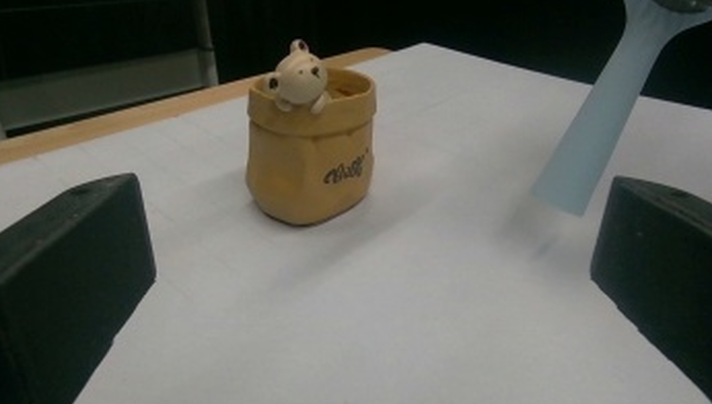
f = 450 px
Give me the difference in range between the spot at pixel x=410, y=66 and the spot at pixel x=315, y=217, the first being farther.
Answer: 320 millimeters
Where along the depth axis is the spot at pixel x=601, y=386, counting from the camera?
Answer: 189 millimeters
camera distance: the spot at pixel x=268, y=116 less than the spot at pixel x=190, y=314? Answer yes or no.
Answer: No
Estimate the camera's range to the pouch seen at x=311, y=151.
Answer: 253 millimeters
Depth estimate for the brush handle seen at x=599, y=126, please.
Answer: 238 millimeters
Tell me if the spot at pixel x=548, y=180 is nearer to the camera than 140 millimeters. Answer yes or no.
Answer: No
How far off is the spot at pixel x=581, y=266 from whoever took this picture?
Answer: 257 millimeters
